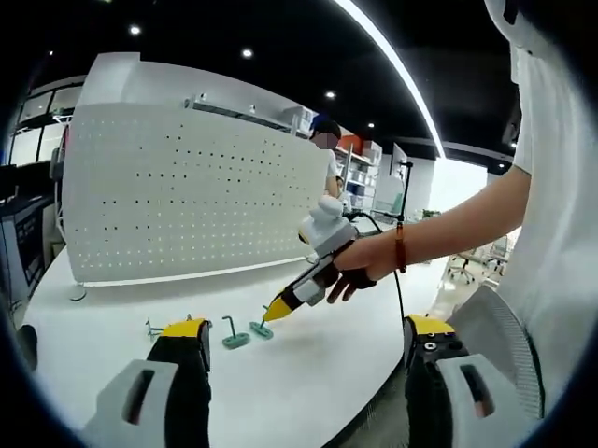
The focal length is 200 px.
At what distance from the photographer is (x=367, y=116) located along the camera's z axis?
3.920 meters

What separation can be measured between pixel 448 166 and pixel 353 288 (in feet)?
20.073

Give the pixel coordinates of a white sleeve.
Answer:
(525, 140)

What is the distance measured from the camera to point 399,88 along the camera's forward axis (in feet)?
8.135

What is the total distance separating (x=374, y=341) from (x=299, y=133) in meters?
3.047

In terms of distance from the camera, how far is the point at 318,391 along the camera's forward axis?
192 mm

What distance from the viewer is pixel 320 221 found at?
274 mm

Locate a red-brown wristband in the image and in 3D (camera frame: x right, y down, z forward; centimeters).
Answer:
[399, 259], at (12.8, 4.1, 24.1)

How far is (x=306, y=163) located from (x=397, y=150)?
182.5cm

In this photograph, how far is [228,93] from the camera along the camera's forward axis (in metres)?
2.368

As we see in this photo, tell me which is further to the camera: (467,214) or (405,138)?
(405,138)

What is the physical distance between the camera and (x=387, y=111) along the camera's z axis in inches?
137.34

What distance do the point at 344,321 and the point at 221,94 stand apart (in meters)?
3.236

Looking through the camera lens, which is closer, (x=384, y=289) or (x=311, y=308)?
(x=311, y=308)

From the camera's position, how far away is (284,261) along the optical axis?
60.6 centimetres

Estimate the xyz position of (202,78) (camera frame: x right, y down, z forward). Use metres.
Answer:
(-1.488, -2.189, 1.977)

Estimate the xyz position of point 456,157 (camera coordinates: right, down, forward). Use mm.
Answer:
(4407, -2059, 4178)

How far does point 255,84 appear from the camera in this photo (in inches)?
102.29

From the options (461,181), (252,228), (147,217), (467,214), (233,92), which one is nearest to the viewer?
(467,214)
